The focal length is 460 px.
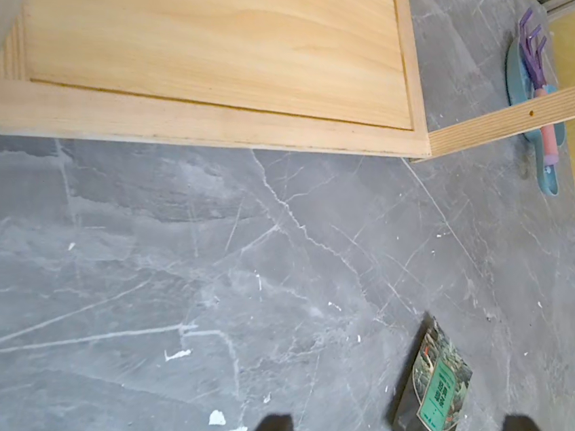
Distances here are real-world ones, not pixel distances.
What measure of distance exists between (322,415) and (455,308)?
0.169 m

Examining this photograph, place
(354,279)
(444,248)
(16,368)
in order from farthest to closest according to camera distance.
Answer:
(444,248) → (354,279) → (16,368)

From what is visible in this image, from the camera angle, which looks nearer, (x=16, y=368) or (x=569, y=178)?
(x=16, y=368)

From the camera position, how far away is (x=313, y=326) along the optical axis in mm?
305

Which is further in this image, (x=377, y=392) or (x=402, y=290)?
(x=402, y=290)

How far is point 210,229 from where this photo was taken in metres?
0.271

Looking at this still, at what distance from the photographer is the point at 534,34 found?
58.7 centimetres

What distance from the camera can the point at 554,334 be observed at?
517 mm

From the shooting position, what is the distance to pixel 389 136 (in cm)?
33.9

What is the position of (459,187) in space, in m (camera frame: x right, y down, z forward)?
(0.174, -0.026, 0.431)

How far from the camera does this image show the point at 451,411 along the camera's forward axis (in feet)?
1.221

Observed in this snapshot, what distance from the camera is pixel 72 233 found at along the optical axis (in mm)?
233

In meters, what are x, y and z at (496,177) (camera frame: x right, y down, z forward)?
(0.239, -0.040, 0.480)

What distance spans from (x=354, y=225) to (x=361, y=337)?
75mm

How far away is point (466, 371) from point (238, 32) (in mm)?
326

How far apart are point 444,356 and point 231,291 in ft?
0.675

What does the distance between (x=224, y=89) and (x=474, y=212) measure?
11.68 inches

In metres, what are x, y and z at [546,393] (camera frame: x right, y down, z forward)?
(0.298, 0.194, 0.485)

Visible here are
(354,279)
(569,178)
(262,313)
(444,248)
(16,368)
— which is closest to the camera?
(16,368)

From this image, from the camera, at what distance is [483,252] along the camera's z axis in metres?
0.441

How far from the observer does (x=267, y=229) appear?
0.292m

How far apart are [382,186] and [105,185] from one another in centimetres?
20.1

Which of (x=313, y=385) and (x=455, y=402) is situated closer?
(x=313, y=385)
